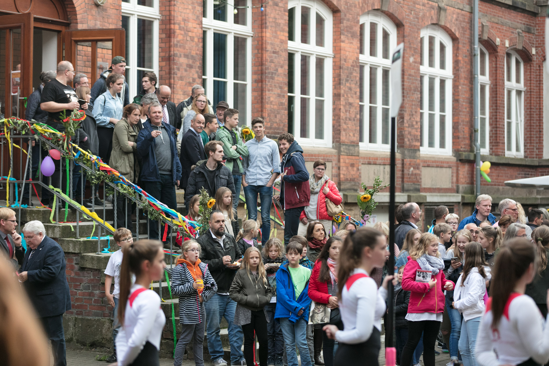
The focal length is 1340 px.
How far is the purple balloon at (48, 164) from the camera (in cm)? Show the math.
Endpoints: (48, 155), (48, 176)
Physical size: about 28.0 cm
Size in pixels = 176 - 155 = 21 px
Distance = focal length * physical size / size in pixels = 1340 * 28.0 / 21 = 1786.7 cm
